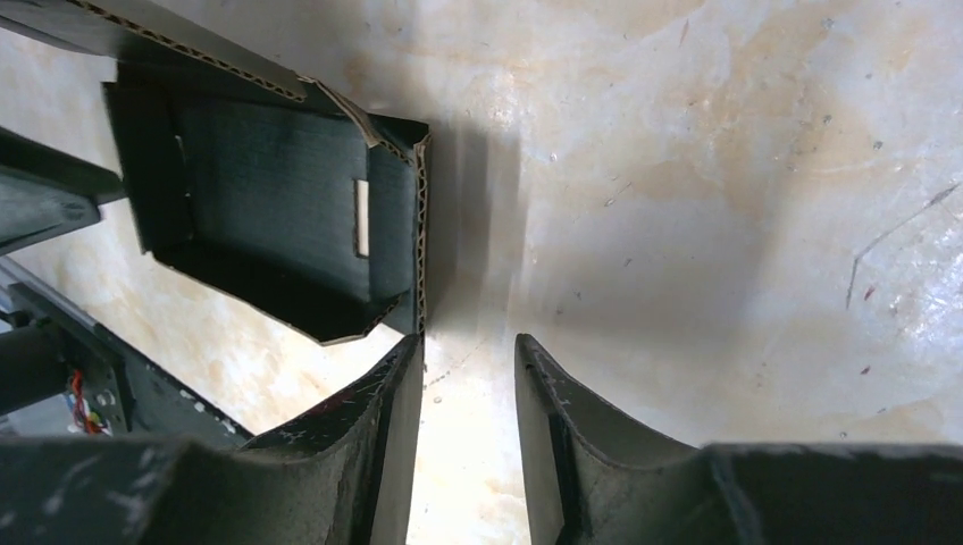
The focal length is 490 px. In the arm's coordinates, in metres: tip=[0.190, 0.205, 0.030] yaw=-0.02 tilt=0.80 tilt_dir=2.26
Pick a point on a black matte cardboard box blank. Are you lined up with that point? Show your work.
Black matte cardboard box blank: at (252, 152)
Going straight down, the gripper lands at: (501, 323)
Gap right in the picture ≈ -0.118 m
Gap up in the picture ≈ 0.052 m
Picture right, in the arm's axes = (cos(yaw), sin(yaw)) = (cos(-0.02), sin(-0.02)) = (1.000, -0.020)
Picture up, in the arm's axes = (-sin(yaw), cos(yaw)) = (0.020, 1.000)
Move = gap right · picture right + gap up · picture up = -0.118 · (1.000, -0.020) + 0.052 · (0.020, 1.000) = (-0.117, 0.054) m
Target = tip + move = (0.190, 0.205) + (-0.117, 0.054) = (0.073, 0.259) m
Distance to move = √((-0.117)² + 0.054²) = 0.129 m
Lined up (within 0.02 m)? 0.129 ≥ 0.02, so no
